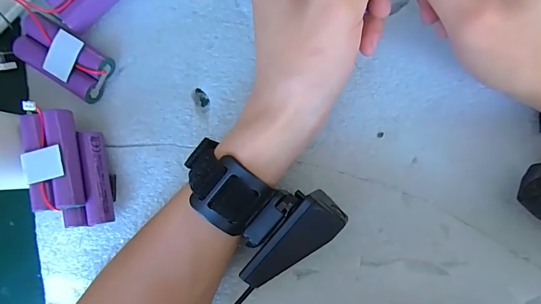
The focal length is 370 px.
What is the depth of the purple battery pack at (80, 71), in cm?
26.4
